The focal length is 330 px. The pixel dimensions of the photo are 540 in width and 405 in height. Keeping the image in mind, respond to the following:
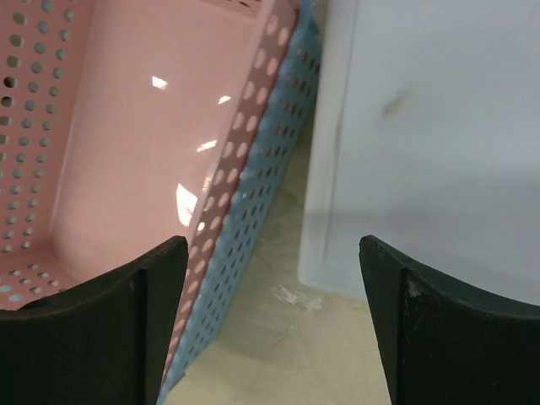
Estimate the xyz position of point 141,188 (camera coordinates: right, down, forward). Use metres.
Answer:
(-0.116, -0.016, 0.285)

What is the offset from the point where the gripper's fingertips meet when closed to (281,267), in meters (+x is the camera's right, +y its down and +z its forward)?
(0.006, 0.034, 0.128)

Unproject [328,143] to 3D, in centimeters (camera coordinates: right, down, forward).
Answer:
(2.7, -3.2, 16.7)

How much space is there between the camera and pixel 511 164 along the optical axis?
141 mm

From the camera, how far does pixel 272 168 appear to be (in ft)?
0.745

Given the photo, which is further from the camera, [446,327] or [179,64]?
[179,64]

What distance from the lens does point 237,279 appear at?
271 mm

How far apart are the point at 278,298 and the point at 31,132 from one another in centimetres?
24.7

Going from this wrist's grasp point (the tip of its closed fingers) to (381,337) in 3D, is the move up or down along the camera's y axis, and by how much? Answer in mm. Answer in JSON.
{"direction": "down", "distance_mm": 31}

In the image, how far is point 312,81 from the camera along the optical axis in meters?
0.219

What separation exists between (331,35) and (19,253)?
328 millimetres

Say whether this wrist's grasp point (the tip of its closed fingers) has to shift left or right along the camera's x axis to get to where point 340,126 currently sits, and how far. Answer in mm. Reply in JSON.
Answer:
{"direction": "right", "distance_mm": 33}

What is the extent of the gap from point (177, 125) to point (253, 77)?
13.3 centimetres

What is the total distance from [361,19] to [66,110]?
0.258 metres

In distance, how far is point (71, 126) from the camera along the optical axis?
0.970 ft

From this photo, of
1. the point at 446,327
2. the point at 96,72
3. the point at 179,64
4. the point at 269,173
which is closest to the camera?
the point at 446,327

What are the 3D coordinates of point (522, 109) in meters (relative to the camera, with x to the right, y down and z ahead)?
(0.102, -0.040, 0.135)

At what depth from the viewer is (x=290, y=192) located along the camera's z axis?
0.872 ft

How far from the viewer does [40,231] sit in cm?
31.4

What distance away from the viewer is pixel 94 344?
0.242 feet

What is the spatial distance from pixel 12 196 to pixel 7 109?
0.074 metres

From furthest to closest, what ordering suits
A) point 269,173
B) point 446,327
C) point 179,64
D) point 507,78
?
point 179,64
point 269,173
point 507,78
point 446,327

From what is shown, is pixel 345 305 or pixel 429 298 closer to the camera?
pixel 429 298

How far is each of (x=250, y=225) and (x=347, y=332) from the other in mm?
117

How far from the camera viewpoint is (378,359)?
0.256m

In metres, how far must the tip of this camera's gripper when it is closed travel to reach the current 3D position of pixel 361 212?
0.049

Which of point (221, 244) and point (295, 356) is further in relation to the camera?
point (295, 356)
